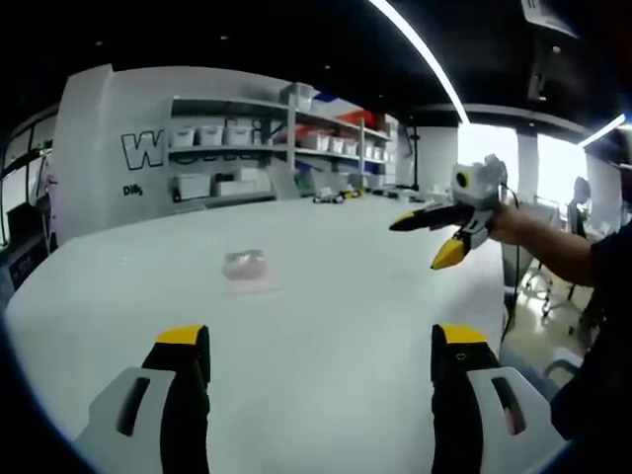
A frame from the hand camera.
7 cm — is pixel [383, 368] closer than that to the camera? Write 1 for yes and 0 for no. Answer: 0
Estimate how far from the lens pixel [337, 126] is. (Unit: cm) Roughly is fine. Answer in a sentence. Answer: Relative to the camera, pixel [337, 126] sits at a depth of 311 cm.
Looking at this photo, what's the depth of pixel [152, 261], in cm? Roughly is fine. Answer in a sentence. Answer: Pixel [152, 261] sits 37 cm from the camera.
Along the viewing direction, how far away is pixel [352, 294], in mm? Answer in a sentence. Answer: In this image, the depth of pixel [352, 294] is roughly 296 mm.
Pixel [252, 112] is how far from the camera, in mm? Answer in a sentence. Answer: The distance from the camera to pixel [252, 112] is 2214 mm.
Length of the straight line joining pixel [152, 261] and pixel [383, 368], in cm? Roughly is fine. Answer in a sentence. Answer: The Euclidean distance from pixel [152, 261] to pixel [383, 368] measures 51 cm.
